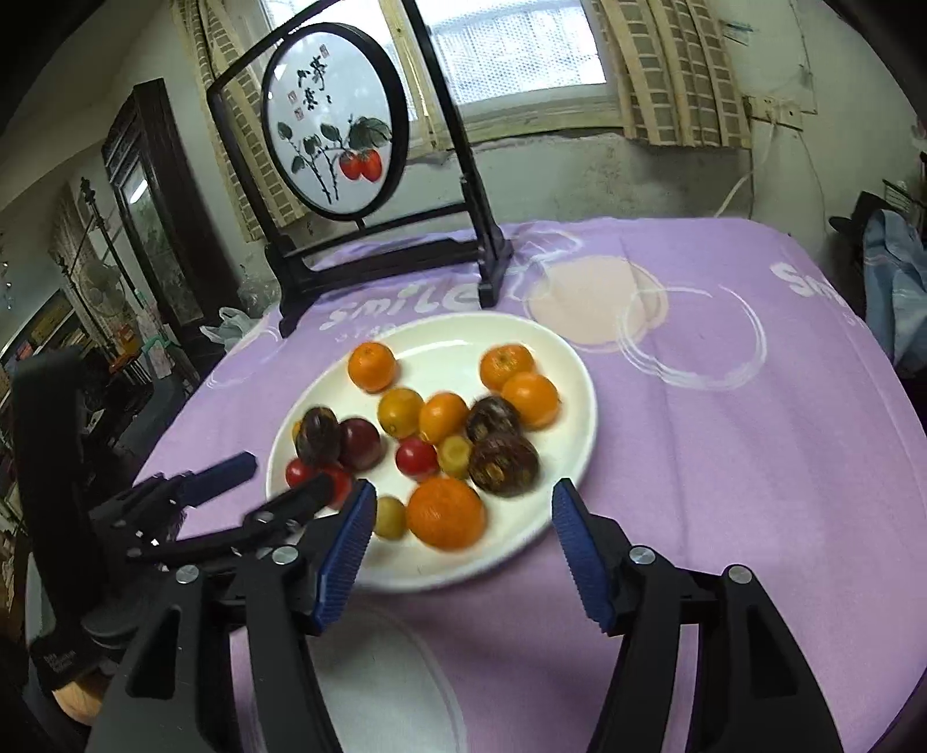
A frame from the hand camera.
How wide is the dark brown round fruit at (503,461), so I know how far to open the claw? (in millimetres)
Around 41 millimetres across.

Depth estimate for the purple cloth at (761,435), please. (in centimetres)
The camera is 18.1 centimetres from the purple cloth at (761,435).

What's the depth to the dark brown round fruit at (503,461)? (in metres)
The depth is 0.199 metres.

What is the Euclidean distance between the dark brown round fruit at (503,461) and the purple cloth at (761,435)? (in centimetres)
Somewhere around 18.2 centimetres.

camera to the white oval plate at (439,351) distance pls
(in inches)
13.2 inches.

